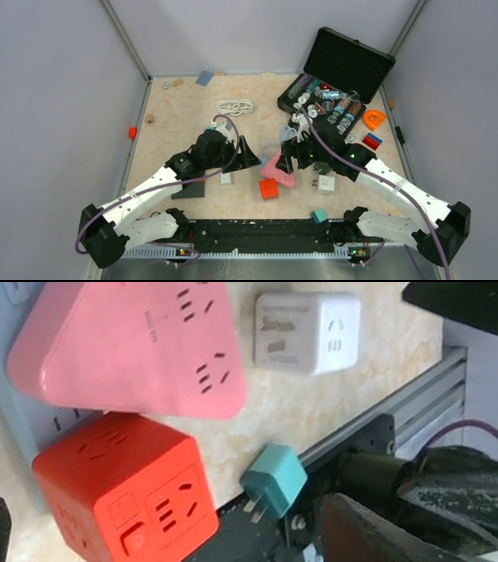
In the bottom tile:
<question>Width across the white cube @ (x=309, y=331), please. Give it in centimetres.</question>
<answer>I'd say 7.7 cm.</answer>
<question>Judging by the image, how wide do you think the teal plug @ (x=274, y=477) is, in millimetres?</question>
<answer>The teal plug @ (x=274, y=477): about 59 mm.</answer>
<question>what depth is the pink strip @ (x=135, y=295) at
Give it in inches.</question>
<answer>It's 9.9 in away.</answer>
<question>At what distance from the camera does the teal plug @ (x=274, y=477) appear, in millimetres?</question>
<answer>Roughly 424 mm.</answer>
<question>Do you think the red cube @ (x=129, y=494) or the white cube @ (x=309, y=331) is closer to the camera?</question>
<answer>The red cube is nearer the lens.</answer>
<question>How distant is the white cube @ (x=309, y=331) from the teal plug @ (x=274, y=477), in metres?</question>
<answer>About 0.113 m apart.</answer>
